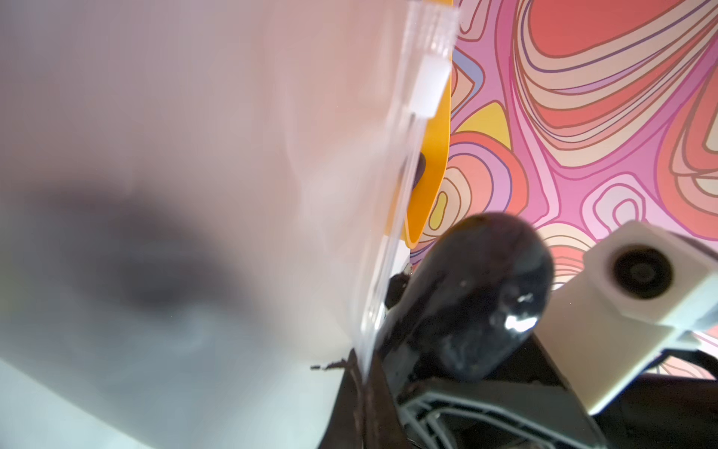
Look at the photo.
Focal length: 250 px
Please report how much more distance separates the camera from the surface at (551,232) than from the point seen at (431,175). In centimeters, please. 7.8
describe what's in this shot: A frosted plastic zip bag fills the left side up close, with black and white gripper parts at the lower right and an orange-yellow object partly hidden behind the bag against a colorful swirly pattern.
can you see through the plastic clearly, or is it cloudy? It's cloudy, with only blurry dark shapes showing through.
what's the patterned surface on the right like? pink, with swirly orange, red and cream shapes
